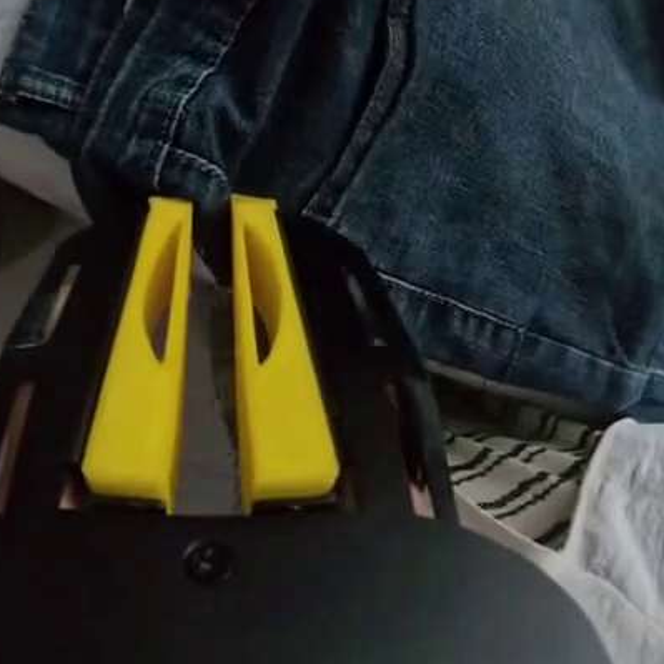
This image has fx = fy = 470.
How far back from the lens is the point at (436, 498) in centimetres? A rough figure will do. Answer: 7 centimeters
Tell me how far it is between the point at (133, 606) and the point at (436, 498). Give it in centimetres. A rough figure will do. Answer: 5 centimeters
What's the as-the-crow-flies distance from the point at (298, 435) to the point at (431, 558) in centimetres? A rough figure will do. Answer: 3 centimeters
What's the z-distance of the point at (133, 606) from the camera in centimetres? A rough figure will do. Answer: 5 centimeters
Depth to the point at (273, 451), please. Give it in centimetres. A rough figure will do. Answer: 7 centimeters
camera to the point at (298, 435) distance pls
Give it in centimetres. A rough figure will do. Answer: 7 centimeters
